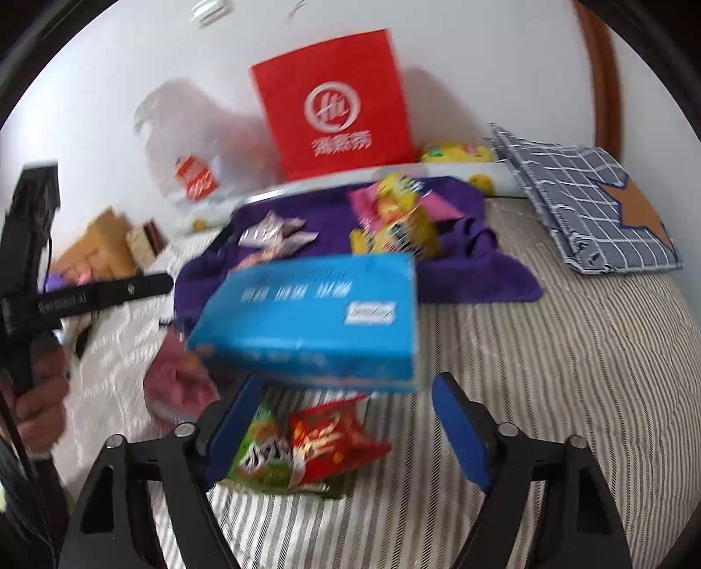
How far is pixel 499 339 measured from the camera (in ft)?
0.591

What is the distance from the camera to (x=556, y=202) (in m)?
0.215

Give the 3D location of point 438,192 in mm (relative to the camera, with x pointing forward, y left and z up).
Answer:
(328, -125, 151)

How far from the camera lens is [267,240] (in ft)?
1.065

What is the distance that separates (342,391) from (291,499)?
0.082 metres

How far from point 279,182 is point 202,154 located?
0.538 feet

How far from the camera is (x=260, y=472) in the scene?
11.0 cm

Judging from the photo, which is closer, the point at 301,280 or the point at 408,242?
the point at 301,280

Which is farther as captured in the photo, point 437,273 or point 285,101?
point 285,101

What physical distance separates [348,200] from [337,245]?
0.102 m

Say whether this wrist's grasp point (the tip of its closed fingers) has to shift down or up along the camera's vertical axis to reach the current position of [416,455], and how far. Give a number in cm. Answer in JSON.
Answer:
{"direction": "down", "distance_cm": 5.3}

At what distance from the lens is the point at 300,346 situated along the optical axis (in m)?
0.145

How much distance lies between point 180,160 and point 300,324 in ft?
1.507

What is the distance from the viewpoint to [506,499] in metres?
0.043

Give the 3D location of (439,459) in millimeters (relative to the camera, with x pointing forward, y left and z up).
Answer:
(132, -54, -91)

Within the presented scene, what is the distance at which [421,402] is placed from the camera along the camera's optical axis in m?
0.162

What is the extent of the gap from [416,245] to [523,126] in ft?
1.522

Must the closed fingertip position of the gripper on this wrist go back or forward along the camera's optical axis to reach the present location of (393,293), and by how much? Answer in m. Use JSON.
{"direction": "forward", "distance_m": 0.027}

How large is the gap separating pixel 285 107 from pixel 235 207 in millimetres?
194

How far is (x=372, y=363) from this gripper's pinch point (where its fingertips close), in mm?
18

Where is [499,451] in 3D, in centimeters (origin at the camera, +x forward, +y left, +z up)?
(6.3, -4.6, -4.4)

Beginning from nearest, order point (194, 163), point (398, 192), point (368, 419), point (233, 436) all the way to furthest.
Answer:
point (233, 436), point (368, 419), point (398, 192), point (194, 163)

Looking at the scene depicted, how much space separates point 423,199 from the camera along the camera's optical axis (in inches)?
9.98

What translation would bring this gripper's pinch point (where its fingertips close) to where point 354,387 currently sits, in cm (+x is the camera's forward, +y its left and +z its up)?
(3.9, -0.4, -1.7)

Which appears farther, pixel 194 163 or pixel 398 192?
pixel 194 163

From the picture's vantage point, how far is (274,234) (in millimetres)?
322

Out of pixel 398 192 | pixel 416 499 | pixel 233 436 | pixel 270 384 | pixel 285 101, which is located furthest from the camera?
pixel 285 101
